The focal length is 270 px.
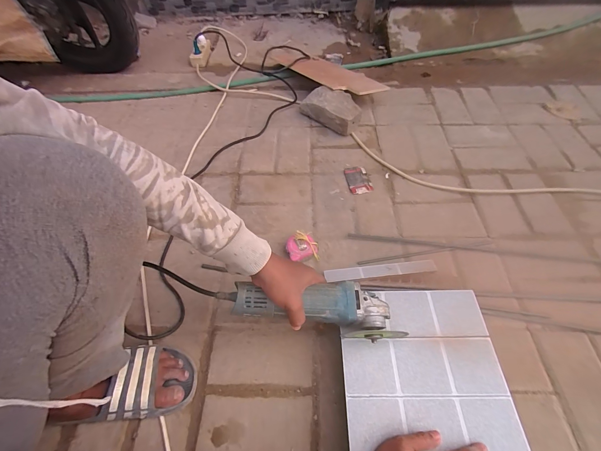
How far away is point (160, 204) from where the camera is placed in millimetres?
324

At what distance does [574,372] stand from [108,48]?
1.712 metres

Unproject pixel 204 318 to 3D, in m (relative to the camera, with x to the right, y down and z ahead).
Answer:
(-0.204, 0.197, 0.577)

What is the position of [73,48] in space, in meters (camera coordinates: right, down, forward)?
(-0.925, -0.721, 1.108)

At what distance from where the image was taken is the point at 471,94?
1023mm

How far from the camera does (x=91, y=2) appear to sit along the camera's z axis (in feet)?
3.032

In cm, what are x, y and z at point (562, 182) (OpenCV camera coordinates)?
(72.8, -11.8, 75.4)

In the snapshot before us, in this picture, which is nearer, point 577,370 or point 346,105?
point 577,370

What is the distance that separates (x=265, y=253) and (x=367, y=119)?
730 millimetres

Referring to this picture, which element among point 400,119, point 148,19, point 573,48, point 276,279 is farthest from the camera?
point 148,19

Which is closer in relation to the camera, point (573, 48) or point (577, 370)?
point (577, 370)

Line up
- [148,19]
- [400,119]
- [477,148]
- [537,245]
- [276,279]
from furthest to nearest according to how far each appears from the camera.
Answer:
1. [148,19]
2. [400,119]
3. [477,148]
4. [537,245]
5. [276,279]

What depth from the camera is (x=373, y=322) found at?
0.428m

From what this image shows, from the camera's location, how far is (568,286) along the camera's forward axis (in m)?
0.587

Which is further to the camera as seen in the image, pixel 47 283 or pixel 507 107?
pixel 507 107

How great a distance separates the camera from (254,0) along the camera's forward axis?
4.539ft

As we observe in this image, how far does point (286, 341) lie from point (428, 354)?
0.260m

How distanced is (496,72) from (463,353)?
3.926 ft

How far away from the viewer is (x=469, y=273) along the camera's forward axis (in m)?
0.604

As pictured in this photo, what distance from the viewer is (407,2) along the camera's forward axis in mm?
1190

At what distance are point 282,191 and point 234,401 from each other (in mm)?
501

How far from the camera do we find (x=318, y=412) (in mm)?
482

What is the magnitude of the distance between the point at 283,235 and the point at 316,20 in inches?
51.17
